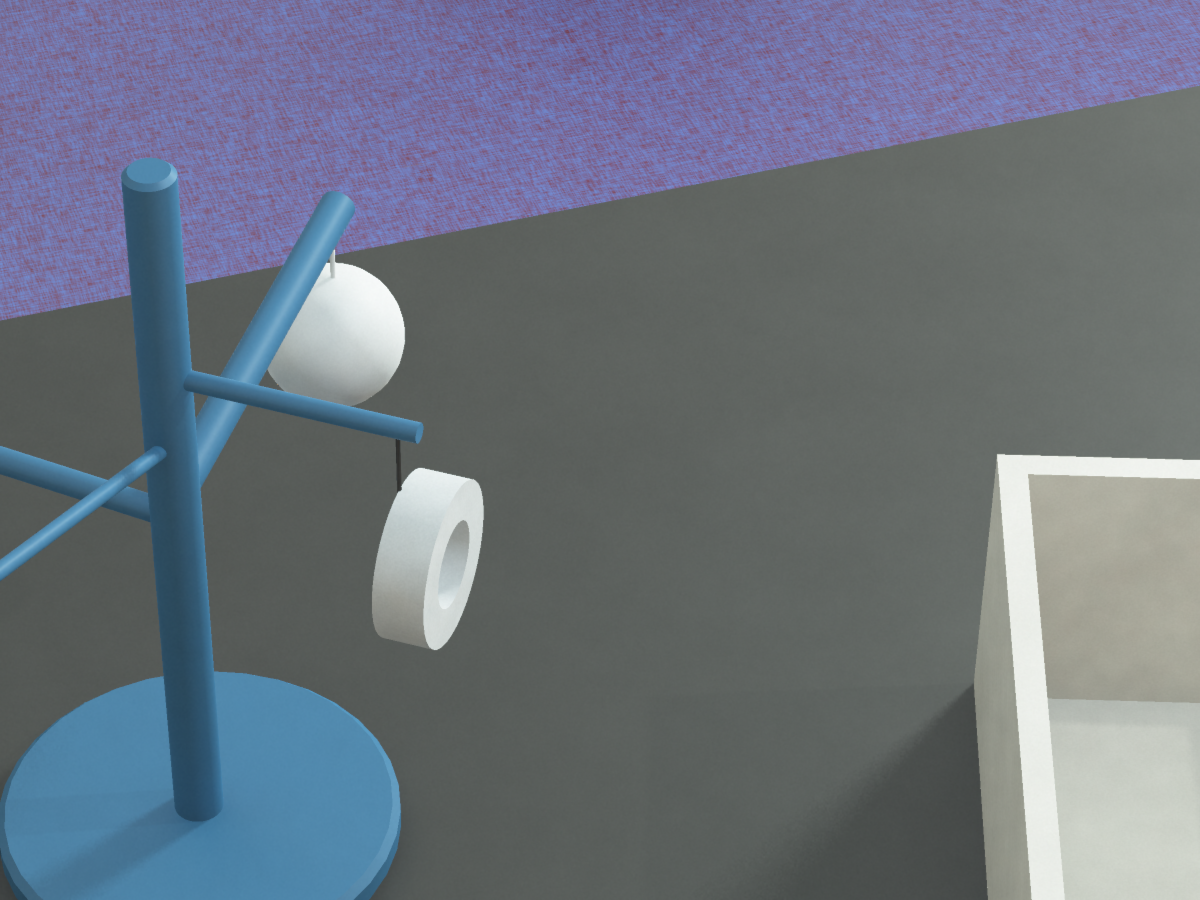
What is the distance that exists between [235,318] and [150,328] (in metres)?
0.41

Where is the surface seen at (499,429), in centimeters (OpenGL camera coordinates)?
(-4.4, 0.9, -165.1)

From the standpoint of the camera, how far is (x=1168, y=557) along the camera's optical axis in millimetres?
1471

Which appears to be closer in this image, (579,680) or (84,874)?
(84,874)

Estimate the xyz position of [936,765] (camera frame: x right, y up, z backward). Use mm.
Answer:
(132, -124, -1495)

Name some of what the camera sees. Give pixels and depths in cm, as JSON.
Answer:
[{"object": "ball", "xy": [342, 339], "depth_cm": 145.6}]

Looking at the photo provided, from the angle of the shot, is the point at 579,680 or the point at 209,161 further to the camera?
the point at 209,161

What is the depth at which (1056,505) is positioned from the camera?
4.776 ft

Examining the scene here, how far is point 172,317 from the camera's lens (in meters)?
1.29

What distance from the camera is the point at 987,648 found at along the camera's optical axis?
58.00 inches

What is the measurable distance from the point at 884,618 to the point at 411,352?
0.26 meters

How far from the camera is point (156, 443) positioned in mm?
1328

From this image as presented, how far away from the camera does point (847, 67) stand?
3435 mm

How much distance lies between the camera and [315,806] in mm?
1455

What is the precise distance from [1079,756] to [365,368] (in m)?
0.32

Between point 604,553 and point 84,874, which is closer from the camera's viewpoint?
point 84,874

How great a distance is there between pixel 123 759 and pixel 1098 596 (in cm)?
38.4

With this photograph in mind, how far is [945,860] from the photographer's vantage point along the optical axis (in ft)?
4.78
